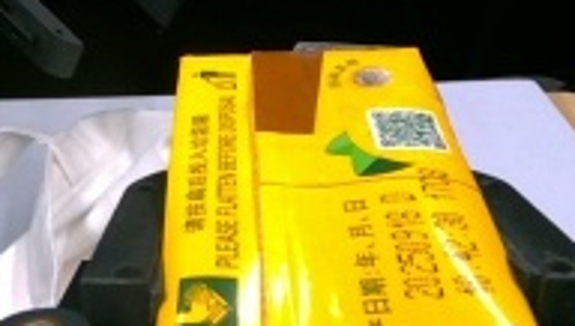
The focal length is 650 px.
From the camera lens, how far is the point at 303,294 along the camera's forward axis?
67 mm

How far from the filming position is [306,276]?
0.069 m

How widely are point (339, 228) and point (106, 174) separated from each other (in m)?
0.316

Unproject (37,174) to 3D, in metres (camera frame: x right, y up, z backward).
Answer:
(-0.138, -0.007, -0.352)

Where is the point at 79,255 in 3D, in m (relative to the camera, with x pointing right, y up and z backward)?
(-0.110, -0.049, -0.337)

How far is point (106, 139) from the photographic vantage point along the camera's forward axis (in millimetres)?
383

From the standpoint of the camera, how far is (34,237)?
321 millimetres

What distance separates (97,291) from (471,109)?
521 millimetres

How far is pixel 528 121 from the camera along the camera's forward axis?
0.545m

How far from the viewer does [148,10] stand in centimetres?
36.3

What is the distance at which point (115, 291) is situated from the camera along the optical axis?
0.066 meters

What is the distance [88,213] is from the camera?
34.4cm

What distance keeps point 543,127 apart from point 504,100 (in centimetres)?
4.3

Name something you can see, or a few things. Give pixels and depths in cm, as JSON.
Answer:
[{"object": "carton", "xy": [342, 309], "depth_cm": 6.6}]

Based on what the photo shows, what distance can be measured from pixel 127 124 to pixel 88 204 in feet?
0.185
